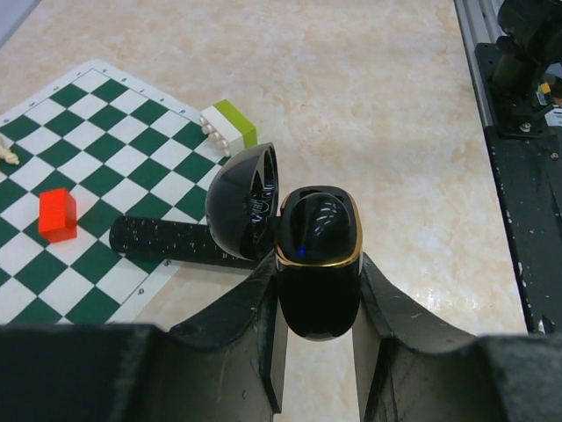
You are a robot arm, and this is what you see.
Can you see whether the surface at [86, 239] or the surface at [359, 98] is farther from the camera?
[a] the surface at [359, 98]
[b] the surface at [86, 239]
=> a
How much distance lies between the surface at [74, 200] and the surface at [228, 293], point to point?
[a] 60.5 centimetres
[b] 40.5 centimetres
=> b
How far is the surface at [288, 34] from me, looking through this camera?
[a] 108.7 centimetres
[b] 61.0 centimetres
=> b
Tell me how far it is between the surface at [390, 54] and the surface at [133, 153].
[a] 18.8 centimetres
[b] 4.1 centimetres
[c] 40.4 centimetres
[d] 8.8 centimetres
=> c
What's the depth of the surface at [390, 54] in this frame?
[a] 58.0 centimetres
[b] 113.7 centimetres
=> a
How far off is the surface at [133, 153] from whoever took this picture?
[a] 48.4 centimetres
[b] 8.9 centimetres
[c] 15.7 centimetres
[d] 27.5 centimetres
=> a
